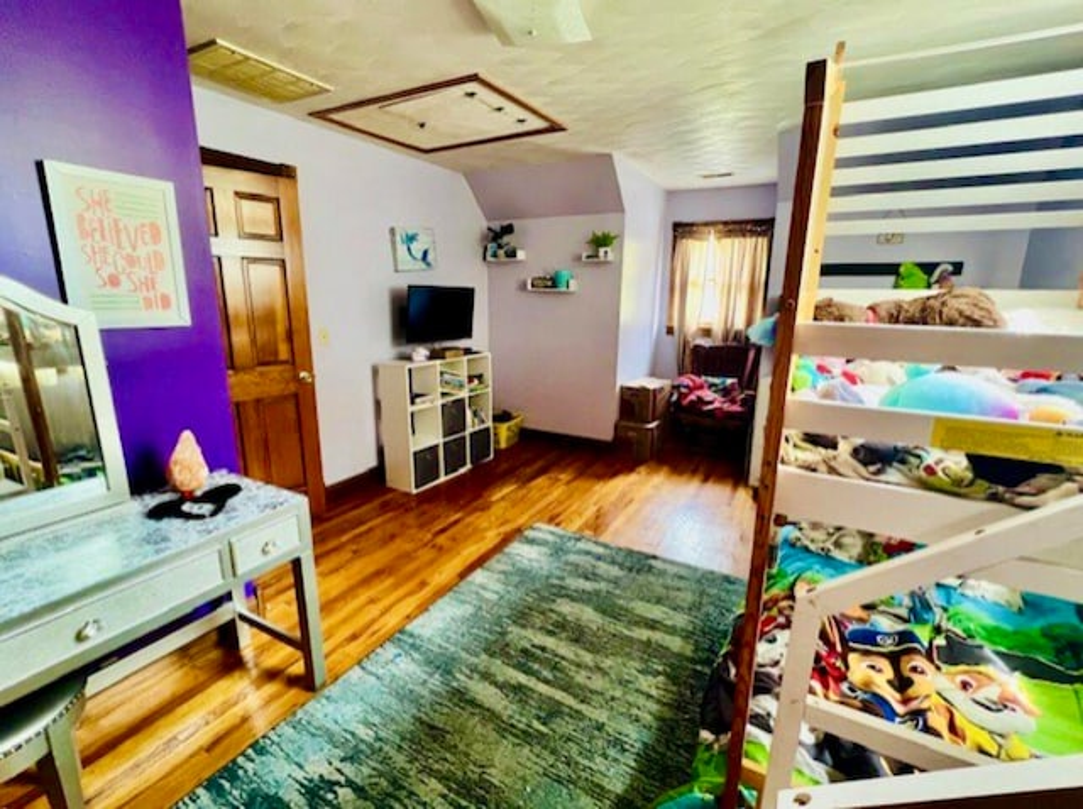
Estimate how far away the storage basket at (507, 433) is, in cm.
453.1
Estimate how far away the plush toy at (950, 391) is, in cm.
100.5
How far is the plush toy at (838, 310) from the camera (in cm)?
176.7
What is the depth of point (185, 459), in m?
1.572
